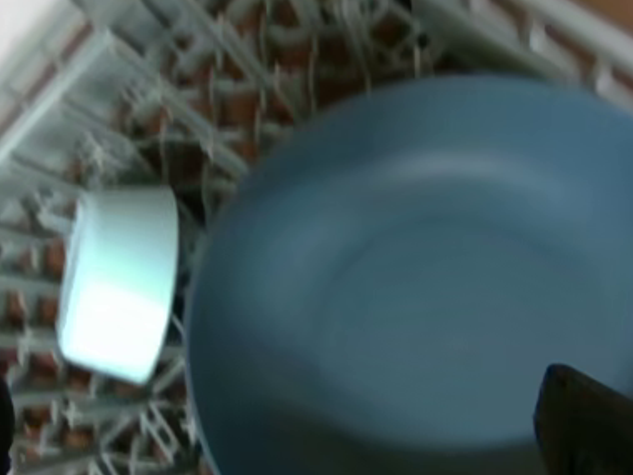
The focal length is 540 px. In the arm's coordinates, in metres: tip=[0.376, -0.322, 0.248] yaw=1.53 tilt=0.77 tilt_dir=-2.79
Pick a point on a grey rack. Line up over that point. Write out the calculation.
Grey rack: at (235, 20)
Spot straight below the gripper: (385, 385)
Offset right in the picture: about -0.109 m
Offset up in the picture: about 0.261 m
Picture right, in the arm's axes = (cos(yaw), sin(yaw)) = (cos(1.53), sin(1.53)) = (0.041, 0.999)
Picture up, in the arm's axes = (-sin(yaw), cos(yaw)) = (-0.999, 0.041)
Move = offset right * picture right + offset up * picture up = -0.109 * (0.041, 0.999) + 0.261 * (-0.999, 0.041) = (-0.265, -0.098) m
Target = tip + move = (0.376, -0.322) + (-0.265, -0.098) = (0.111, -0.420) m
Length of the move = sqrt((-0.265)^2 + (-0.098)^2) = 0.283 m
Lined up to begin with (within 0.02 m)? 0.283 >= 0.02, so no
